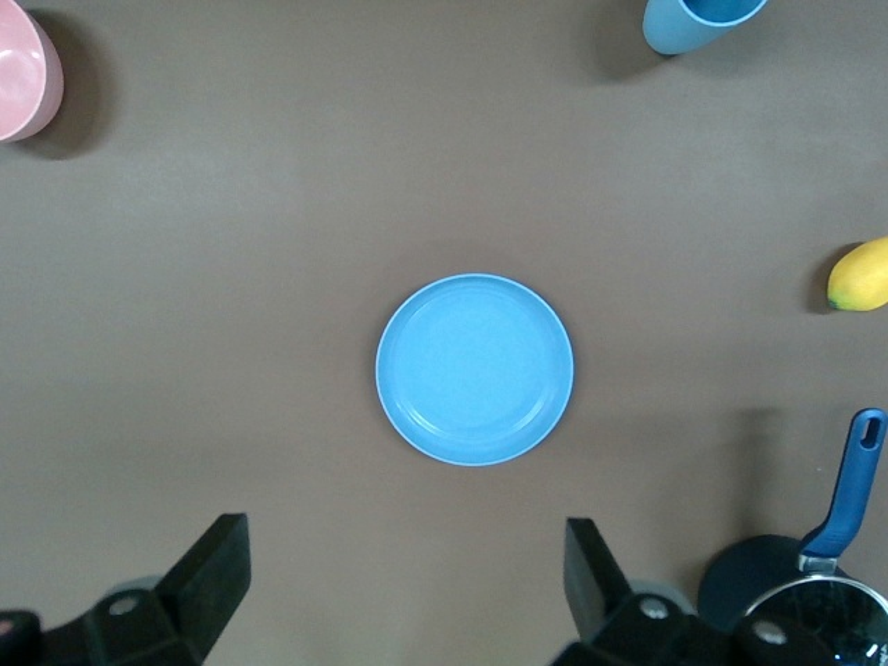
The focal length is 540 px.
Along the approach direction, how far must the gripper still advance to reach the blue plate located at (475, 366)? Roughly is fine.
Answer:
The remaining forward travel before the fingers are even with the blue plate located at (475, 366) is 39 centimetres.
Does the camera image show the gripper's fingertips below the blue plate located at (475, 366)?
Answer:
Yes.
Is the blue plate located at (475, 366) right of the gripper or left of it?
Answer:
To reach the blue plate located at (475, 366), the hand has to go right.
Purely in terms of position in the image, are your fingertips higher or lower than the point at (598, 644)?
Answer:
The fingertips are higher in the image.
